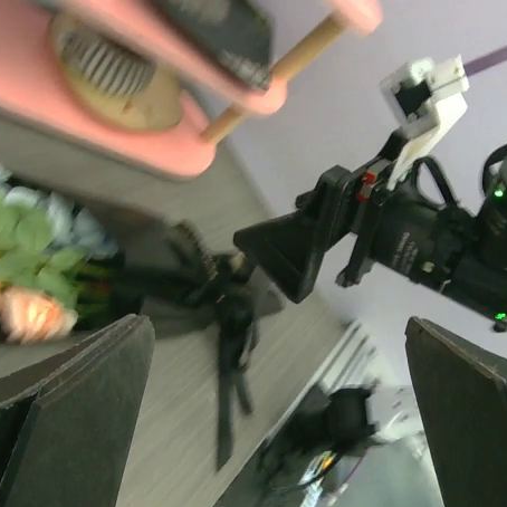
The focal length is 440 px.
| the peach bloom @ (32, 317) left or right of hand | left |
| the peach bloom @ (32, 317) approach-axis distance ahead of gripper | 15 cm |
